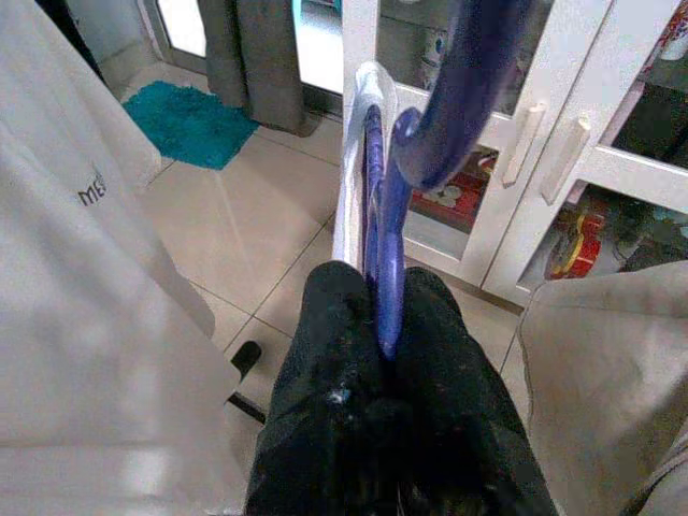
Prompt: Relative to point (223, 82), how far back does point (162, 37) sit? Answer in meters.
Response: 0.298 m

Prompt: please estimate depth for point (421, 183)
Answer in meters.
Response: 0.059 m

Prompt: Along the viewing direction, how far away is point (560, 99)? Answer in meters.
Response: 0.566 m

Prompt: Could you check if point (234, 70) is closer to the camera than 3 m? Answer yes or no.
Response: Yes

